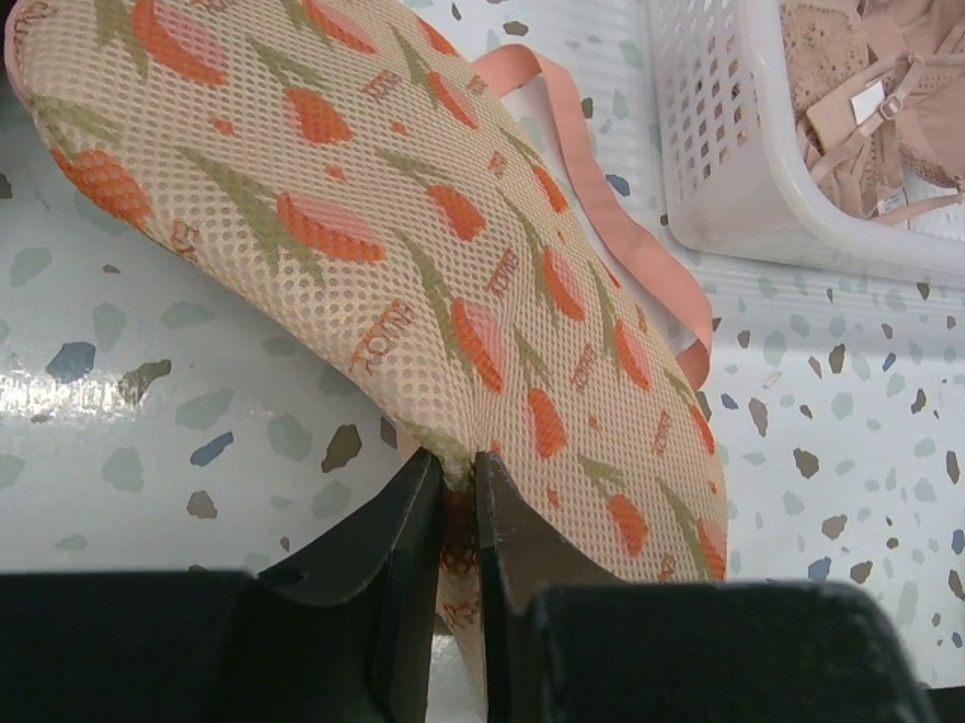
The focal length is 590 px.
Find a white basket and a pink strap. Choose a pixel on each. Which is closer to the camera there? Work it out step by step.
White basket: at (745, 199), depth: about 23.1 cm
Pink strap: at (510, 67), depth: about 28.0 cm
Depths: 23.1 < 28.0
Answer: white basket
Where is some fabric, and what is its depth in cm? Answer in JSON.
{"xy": [312, 149], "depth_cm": 16.2}
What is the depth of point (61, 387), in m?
0.194
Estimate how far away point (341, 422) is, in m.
0.228
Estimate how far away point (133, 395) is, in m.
0.202
